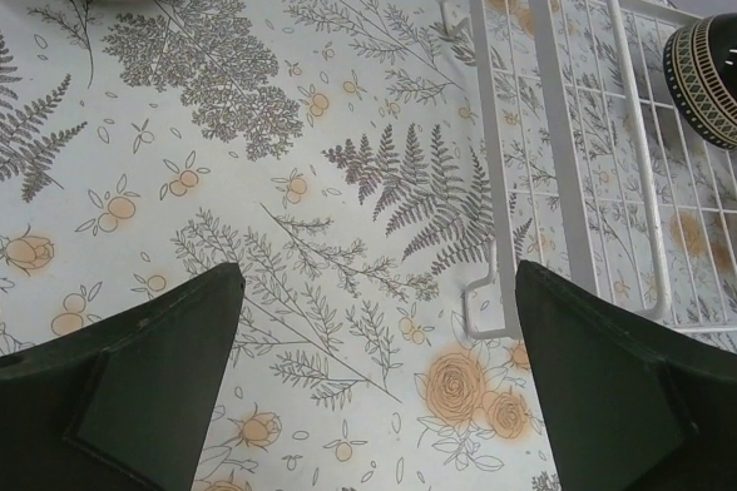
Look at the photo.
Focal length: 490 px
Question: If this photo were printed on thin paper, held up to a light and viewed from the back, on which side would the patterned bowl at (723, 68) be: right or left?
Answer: left

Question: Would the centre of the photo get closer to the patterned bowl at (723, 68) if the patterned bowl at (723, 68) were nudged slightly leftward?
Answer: yes

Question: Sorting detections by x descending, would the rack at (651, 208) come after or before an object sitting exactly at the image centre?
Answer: before

